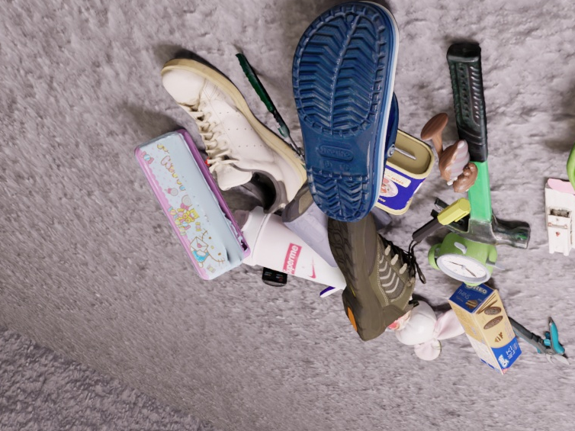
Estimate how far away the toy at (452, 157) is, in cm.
78.4
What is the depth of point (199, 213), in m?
0.974
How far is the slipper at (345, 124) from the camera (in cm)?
76.7
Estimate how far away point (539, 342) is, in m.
1.154
